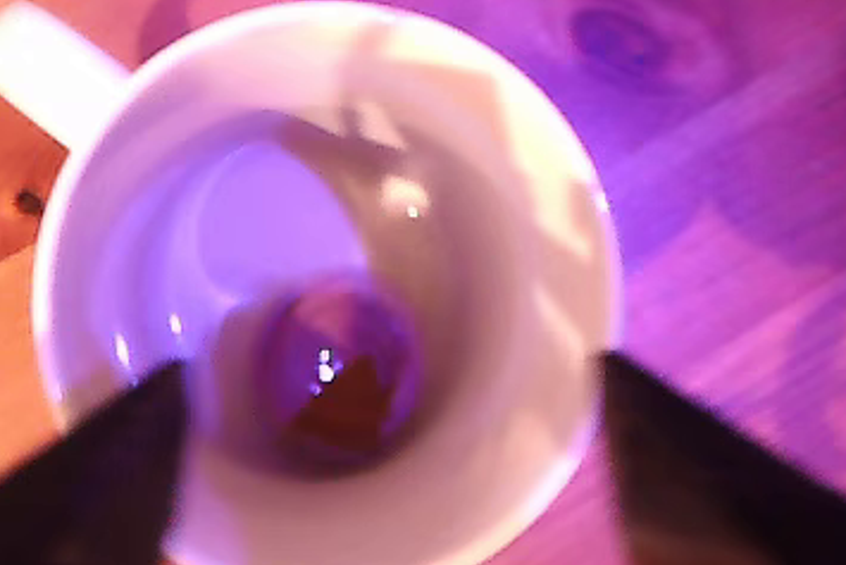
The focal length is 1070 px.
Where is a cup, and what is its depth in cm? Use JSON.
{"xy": [299, 141], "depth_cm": 21.6}
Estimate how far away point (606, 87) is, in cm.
24.0
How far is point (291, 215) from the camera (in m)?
0.223
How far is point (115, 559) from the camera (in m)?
0.101
